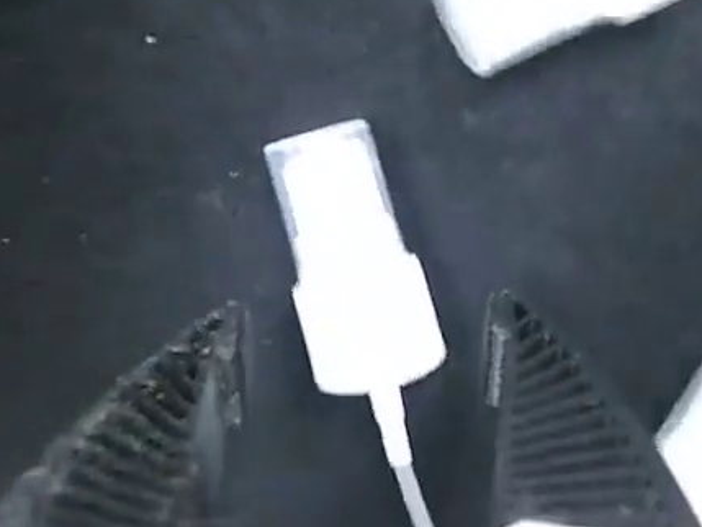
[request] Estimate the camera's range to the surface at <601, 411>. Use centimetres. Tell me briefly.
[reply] The scene depth at the surface at <601, 411> is 10.2 cm.
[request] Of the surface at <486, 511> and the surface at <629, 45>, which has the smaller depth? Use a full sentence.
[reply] When the surface at <486, 511> and the surface at <629, 45> are compared by distance to the camera, the closer is the surface at <629, 45>.
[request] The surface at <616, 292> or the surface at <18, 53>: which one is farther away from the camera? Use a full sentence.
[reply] Of the surface at <616, 292> and the surface at <18, 53>, the camera is farther from the surface at <616, 292>.
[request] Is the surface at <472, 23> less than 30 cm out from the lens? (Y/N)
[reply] Y
